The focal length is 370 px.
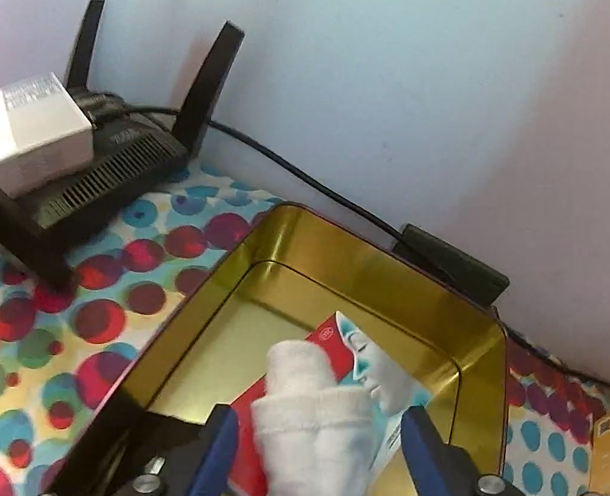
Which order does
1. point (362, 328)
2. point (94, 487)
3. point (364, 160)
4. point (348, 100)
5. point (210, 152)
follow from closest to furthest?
point (94, 487) < point (362, 328) < point (348, 100) < point (364, 160) < point (210, 152)

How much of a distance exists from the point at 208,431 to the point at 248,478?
4.6 centimetres

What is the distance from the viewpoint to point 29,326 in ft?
0.507

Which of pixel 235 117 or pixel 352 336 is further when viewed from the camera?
pixel 235 117

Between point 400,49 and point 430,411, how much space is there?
0.226 m

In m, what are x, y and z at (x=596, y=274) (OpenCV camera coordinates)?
(0.240, 0.010, 0.234)

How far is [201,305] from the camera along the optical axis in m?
0.157

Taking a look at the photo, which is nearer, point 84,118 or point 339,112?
point 84,118

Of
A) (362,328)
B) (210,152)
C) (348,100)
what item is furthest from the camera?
(210,152)

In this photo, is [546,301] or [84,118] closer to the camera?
[84,118]

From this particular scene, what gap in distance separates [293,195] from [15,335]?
223mm

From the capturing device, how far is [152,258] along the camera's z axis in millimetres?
213

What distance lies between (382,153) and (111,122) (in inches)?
7.69

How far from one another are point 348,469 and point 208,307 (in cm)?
10.1

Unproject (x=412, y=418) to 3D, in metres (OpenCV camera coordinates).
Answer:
(0.032, 0.050, 0.097)

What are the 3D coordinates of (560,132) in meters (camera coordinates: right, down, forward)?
(0.168, -0.087, 0.195)

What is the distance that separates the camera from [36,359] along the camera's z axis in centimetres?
14.4

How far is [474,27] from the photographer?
0.600 ft

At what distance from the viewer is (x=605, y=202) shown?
8.03 inches

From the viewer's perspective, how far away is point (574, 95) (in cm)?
17.7

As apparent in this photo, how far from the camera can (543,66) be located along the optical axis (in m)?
0.177

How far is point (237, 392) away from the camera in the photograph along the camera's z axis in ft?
0.546

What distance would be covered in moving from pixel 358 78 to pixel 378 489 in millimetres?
247
